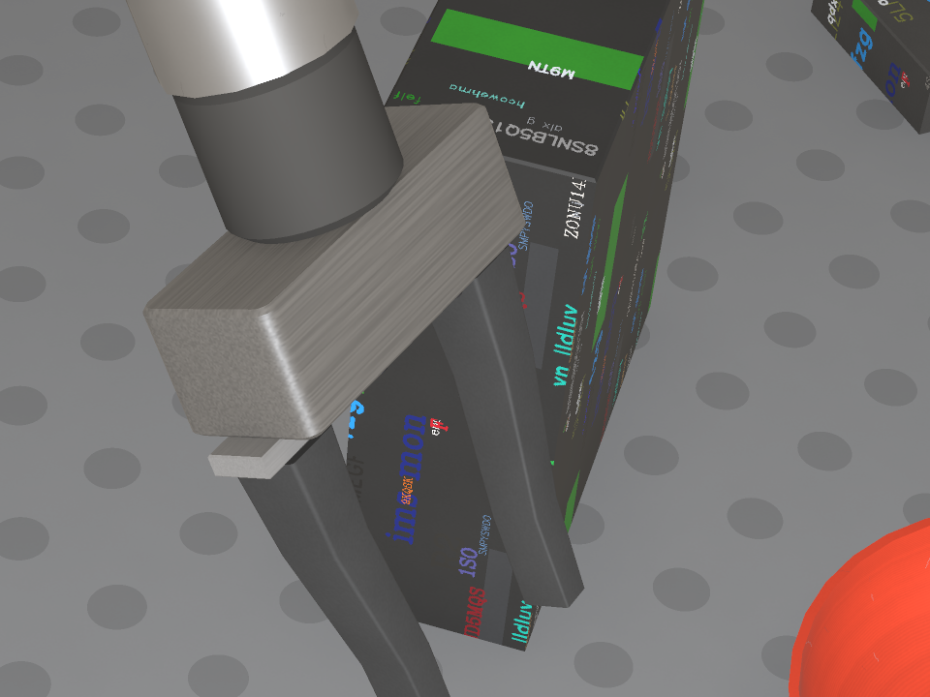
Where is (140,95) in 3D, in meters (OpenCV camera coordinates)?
(-0.120, -0.094, 1.049)

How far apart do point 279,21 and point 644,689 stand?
0.316m

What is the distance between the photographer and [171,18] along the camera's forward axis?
0.618m

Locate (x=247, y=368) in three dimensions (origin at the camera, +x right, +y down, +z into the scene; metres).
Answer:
(-0.048, 0.004, 0.630)

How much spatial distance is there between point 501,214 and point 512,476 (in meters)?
0.074

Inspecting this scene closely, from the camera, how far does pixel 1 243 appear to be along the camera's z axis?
0.984 metres

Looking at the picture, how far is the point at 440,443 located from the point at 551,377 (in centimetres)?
4.8

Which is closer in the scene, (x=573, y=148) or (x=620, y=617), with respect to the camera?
(x=573, y=148)

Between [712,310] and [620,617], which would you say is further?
[712,310]

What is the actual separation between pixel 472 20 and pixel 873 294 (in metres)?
0.272

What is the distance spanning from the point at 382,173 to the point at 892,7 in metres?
0.483

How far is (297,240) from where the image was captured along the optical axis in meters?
0.645

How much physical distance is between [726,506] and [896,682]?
0.304 ft

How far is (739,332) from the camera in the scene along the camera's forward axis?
983 millimetres

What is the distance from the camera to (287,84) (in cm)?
62.5

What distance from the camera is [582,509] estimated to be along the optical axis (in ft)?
3.002

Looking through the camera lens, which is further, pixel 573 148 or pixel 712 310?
pixel 712 310

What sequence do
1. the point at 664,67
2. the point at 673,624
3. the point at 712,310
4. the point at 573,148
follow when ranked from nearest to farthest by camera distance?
the point at 573,148
the point at 664,67
the point at 673,624
the point at 712,310

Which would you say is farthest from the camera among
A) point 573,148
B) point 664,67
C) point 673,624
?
point 673,624

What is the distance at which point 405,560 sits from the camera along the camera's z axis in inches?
33.72

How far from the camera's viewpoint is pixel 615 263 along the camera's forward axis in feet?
2.747

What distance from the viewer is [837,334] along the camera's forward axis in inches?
38.84

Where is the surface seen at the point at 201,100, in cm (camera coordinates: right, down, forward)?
(-5.9, -5.6, 63.2)
